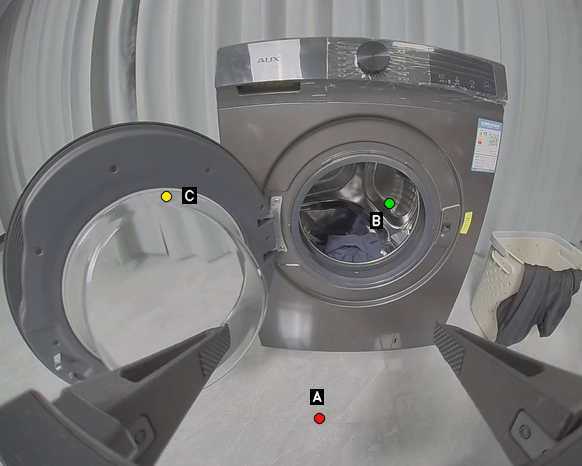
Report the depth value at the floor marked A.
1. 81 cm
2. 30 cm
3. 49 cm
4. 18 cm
3
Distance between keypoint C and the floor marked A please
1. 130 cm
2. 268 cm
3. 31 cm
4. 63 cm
4
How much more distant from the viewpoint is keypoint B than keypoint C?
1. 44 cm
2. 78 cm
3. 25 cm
1
